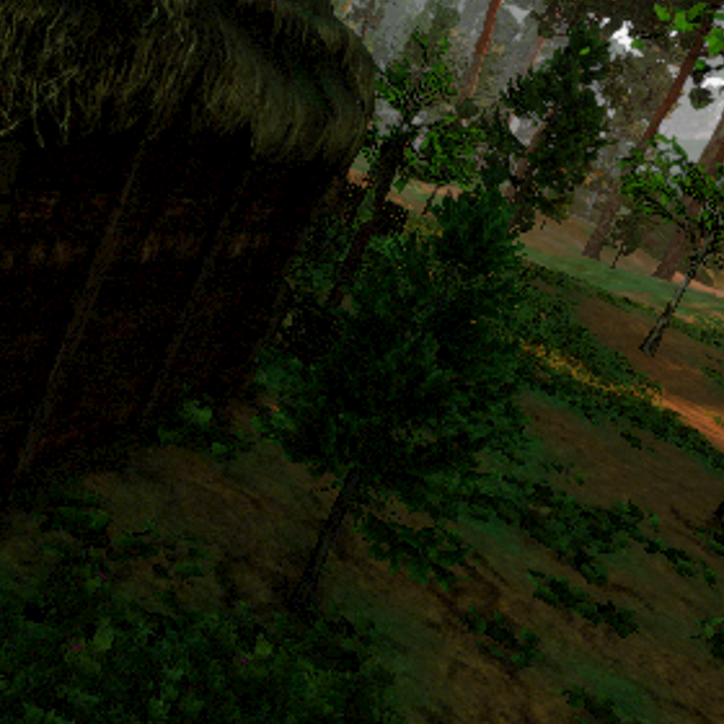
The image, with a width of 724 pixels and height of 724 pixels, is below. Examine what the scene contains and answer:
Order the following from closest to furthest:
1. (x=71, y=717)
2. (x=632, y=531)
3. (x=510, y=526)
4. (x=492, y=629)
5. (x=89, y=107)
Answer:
1. (x=89, y=107)
2. (x=71, y=717)
3. (x=492, y=629)
4. (x=510, y=526)
5. (x=632, y=531)

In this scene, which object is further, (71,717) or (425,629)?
(425,629)

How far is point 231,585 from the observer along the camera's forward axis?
7.02 meters

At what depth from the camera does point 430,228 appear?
34232 millimetres

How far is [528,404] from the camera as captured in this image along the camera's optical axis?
15813mm

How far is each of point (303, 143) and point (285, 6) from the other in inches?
48.0

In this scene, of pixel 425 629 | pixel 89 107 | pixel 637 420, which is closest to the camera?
pixel 89 107

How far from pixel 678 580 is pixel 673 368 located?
49.9 feet

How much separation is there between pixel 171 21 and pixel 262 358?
848 centimetres

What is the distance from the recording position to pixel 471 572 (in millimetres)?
9591

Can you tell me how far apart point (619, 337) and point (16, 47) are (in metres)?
24.3

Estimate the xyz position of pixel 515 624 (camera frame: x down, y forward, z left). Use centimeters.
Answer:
(256, 897, -152)

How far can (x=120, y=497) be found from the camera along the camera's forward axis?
745 cm

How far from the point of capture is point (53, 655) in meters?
5.42

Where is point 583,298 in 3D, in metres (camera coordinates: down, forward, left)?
(-2.34, 28.39, -7.37)

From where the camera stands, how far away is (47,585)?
6016 millimetres

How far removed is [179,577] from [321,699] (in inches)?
59.3

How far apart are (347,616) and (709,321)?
33919 millimetres

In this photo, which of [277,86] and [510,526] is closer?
[277,86]

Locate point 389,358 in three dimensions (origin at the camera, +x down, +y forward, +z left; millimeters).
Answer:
(-68, 5932, -175)

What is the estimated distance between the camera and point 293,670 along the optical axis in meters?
6.37

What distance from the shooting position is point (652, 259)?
186 feet

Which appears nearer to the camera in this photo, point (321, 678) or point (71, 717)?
point (71, 717)
